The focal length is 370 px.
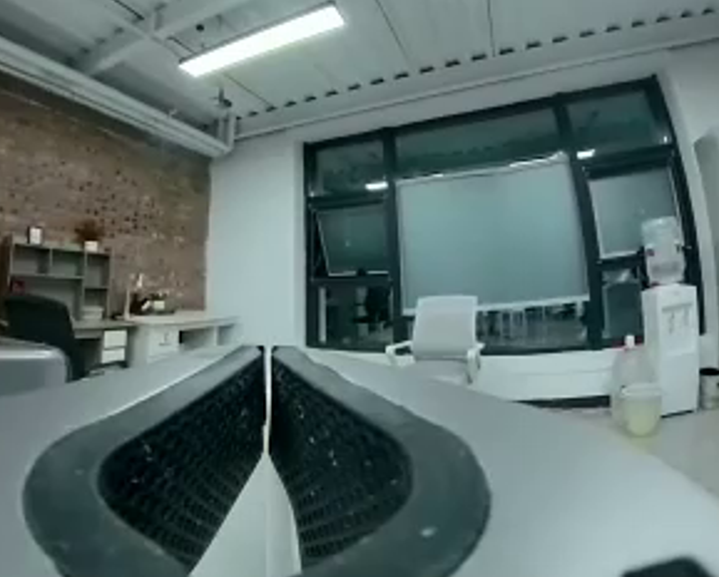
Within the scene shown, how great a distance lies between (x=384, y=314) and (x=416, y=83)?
2.24 meters

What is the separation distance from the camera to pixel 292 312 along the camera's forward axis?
3817 millimetres

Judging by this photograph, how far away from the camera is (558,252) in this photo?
3254mm

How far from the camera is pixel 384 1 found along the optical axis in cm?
206.0

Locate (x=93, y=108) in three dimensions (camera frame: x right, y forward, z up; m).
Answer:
(-2.310, 2.449, 1.465)

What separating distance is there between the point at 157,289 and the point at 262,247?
45.94 inches

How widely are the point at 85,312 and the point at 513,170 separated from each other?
3892 mm

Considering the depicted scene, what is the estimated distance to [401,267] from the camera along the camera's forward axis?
369.2cm

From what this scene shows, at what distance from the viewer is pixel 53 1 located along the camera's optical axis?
56.28 inches

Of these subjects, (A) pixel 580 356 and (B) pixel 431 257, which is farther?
(B) pixel 431 257

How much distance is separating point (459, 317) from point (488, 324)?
91.4cm

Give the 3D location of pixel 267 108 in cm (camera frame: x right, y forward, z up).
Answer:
(-95.0, 359.4, 190.9)

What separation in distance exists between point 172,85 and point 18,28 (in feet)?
4.87

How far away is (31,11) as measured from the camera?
1.44 m

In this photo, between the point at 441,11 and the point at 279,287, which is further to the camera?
the point at 279,287

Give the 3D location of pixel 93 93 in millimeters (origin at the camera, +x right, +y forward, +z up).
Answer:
(-2086, 2171, 1443)

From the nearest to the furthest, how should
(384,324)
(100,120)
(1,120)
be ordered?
(1,120) < (100,120) < (384,324)

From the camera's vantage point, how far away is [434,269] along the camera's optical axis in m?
3.60

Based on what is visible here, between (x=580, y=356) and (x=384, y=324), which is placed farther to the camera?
(x=384, y=324)

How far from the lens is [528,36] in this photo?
261.1 centimetres

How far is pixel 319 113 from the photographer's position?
11.446ft

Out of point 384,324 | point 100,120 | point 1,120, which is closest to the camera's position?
point 1,120

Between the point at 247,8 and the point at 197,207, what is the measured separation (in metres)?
2.44
